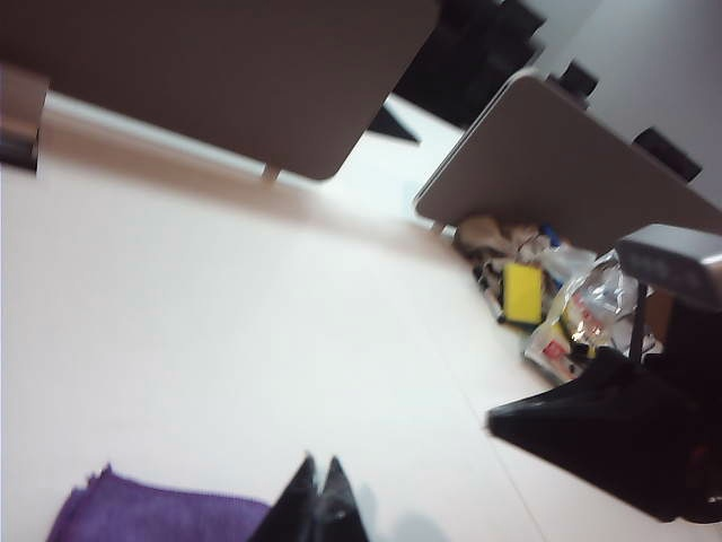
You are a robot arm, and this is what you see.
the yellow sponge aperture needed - 7 centimeters.
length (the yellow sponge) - 11 centimeters.
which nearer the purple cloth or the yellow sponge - The purple cloth.
